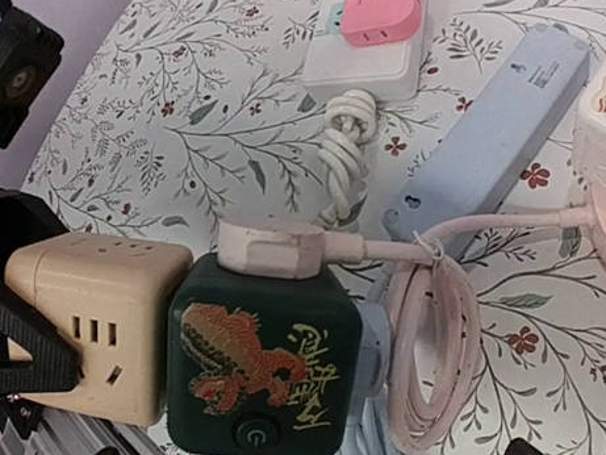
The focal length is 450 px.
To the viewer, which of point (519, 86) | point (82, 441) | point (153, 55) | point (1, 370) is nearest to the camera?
point (1, 370)

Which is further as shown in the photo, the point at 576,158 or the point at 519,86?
the point at 519,86

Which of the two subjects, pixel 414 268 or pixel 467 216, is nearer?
pixel 414 268

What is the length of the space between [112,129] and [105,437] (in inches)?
12.29

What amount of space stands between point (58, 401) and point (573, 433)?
0.770ft

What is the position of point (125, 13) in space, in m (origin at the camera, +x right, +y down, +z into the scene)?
(-0.247, -0.300, 0.547)

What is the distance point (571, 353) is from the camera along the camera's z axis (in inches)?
7.87

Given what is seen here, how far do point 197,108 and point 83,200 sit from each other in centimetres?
16.0

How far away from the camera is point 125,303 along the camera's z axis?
4.96 inches

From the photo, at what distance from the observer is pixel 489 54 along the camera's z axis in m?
0.278

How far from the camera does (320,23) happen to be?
31.6 centimetres

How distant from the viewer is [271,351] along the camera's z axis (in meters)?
0.122

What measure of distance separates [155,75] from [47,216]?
1.004ft

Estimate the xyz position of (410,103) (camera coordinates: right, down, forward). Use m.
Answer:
(0.073, -0.085, 0.294)

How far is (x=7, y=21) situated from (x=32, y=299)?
0.333ft

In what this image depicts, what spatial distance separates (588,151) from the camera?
0.173 metres

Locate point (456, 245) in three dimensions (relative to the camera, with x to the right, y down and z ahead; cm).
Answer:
(7.9, 0.9, 22.3)

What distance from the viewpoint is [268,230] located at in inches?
5.52

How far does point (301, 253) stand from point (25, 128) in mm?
573

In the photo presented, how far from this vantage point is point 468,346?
196 millimetres

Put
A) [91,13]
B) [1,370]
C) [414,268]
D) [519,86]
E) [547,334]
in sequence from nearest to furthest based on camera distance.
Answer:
[1,370] < [414,268] < [547,334] < [519,86] < [91,13]

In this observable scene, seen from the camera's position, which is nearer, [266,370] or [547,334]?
[266,370]

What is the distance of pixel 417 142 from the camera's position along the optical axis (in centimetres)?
28.3
